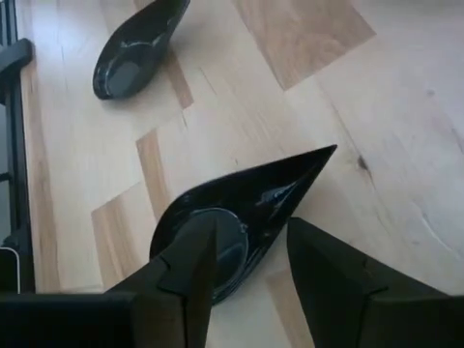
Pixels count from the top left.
**What forward distance along the gripper's axis separates the fingertips from the teardrop plate at (242, 217)?**
Still 0.8 inches.

**What lateral offset separates the teardrop plate at (242, 217) from the gripper's fingertips?**
Approximately 0.1 inches to the left.

